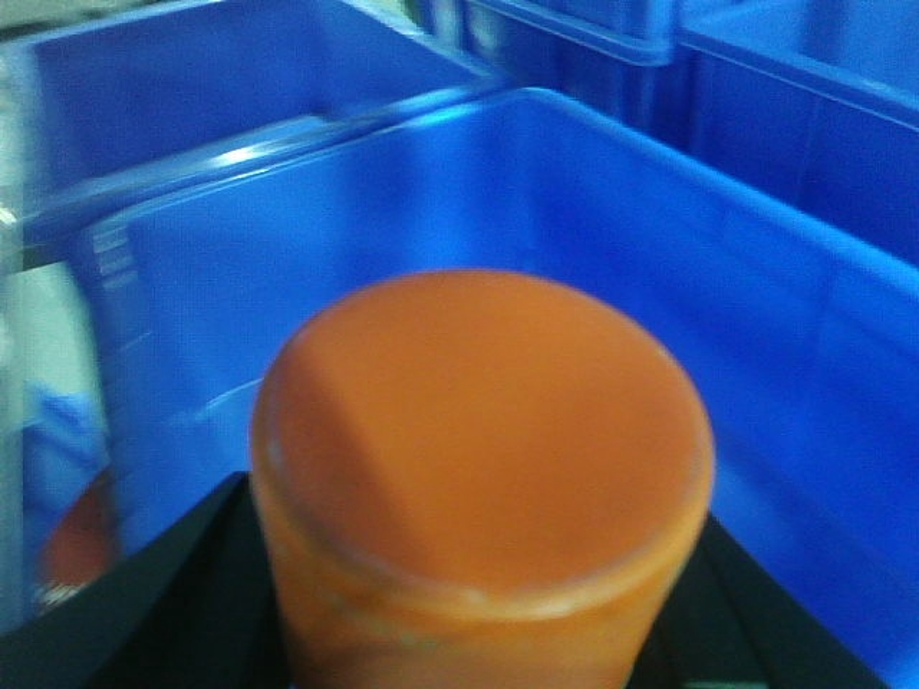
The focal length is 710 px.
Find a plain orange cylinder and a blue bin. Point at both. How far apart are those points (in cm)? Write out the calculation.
Plain orange cylinder: at (483, 451), depth ~ 7.1 cm
Blue bin: at (806, 96), depth ~ 47.0 cm
Offset in the image plane ~ 28.4 cm
Depth offset = 47.0 - 7.1 = 39.9 cm
Distance = sqrt(offset in the image plane**2 + depth offset**2) = sqrt(28.4**2 + 39.9**2) = 49.0 cm
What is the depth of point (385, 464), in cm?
7.0
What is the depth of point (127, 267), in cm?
41.7
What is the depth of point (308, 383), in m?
0.078
